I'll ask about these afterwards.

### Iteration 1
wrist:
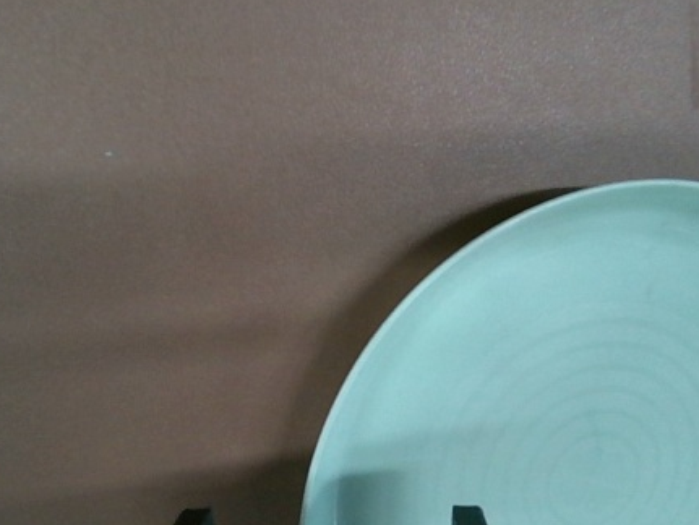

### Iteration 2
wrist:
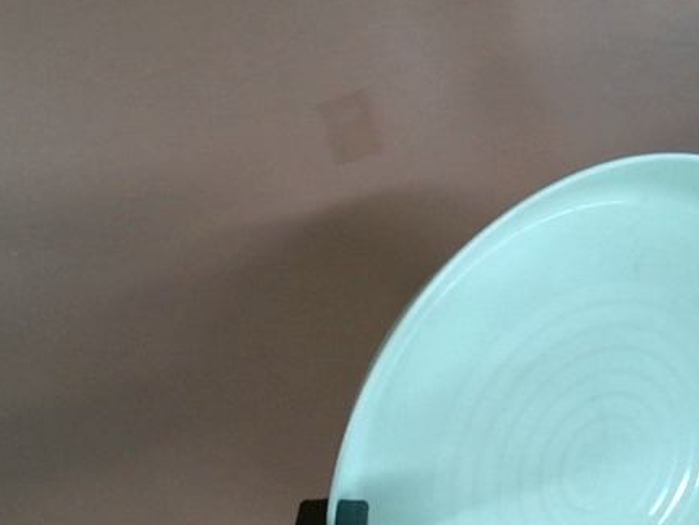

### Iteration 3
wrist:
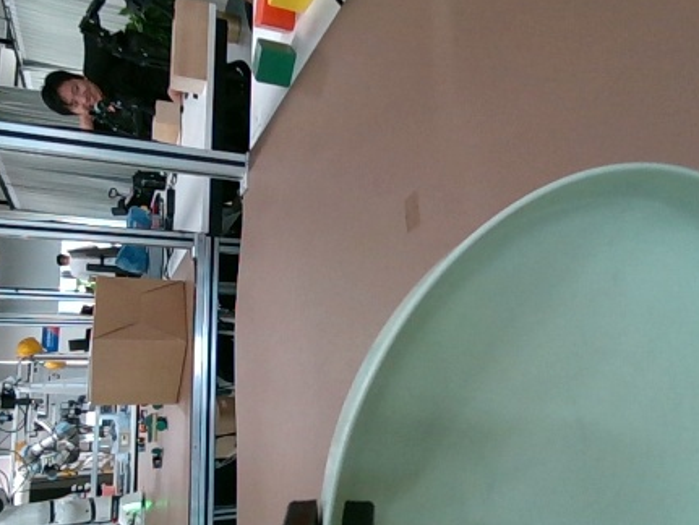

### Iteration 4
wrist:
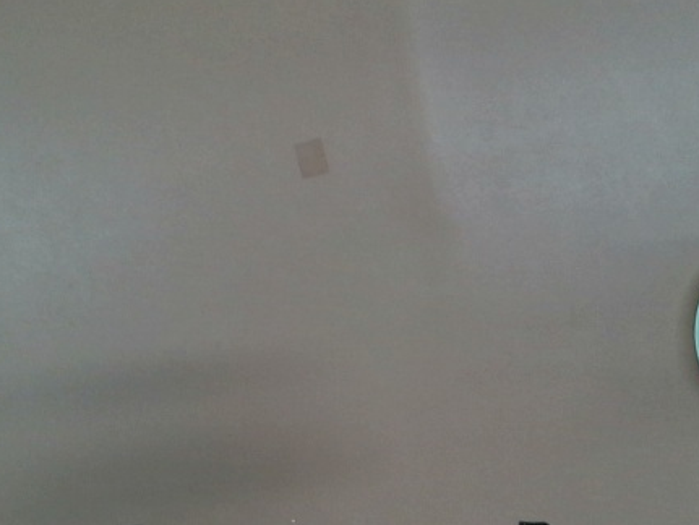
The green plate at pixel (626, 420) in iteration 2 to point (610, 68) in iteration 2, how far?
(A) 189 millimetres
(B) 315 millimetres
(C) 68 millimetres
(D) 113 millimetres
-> A
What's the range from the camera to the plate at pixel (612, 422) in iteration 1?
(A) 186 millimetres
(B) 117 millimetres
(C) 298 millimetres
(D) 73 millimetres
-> A
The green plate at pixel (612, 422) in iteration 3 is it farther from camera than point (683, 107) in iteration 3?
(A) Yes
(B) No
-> B
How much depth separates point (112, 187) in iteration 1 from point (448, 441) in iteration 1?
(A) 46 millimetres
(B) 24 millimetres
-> B
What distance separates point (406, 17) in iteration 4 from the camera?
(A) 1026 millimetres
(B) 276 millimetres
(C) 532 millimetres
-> C
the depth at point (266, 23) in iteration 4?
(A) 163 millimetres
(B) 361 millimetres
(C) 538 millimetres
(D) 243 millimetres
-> C
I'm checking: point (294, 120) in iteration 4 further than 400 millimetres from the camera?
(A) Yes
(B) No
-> A
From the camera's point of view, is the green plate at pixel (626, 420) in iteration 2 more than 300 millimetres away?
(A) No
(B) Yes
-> A
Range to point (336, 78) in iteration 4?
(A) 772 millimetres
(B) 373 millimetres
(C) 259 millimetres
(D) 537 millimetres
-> D
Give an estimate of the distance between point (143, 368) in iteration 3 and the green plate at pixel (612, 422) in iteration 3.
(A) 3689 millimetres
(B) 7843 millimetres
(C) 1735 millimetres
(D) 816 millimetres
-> C
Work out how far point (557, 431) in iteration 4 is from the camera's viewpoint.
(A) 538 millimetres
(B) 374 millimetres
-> A
